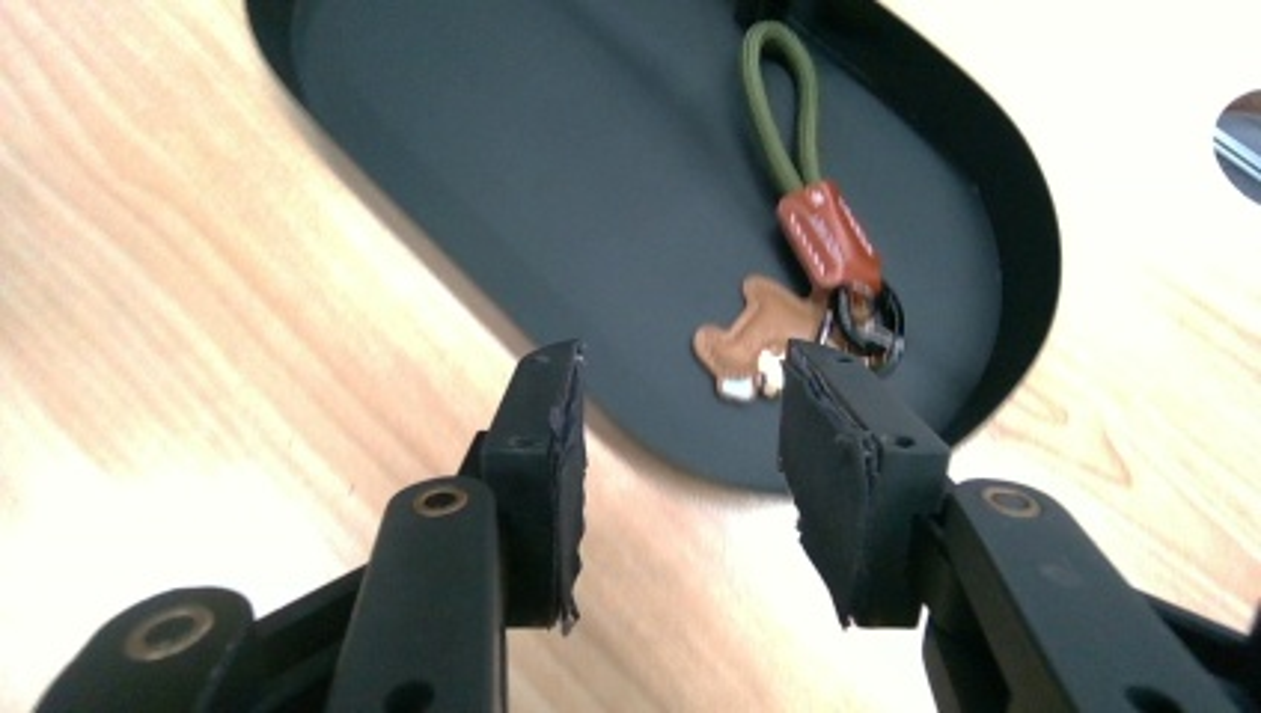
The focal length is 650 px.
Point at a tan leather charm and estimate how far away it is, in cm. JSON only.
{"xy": [834, 251], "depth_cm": 20.0}
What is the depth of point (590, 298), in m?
0.217
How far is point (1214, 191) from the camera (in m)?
0.219
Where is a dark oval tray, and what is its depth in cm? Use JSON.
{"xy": [539, 120], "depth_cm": 23.3}
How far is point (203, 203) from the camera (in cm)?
23.1
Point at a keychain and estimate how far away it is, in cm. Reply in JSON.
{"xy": [846, 316], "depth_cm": 19.8}
